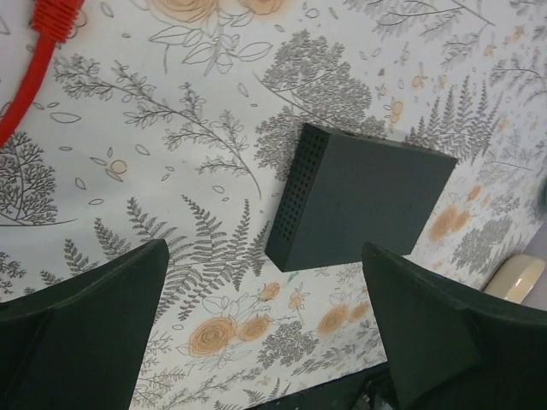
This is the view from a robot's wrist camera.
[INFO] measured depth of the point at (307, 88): 8.0 in.
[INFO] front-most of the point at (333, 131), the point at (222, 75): The point at (222, 75).
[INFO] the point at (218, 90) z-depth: 6.9 in.
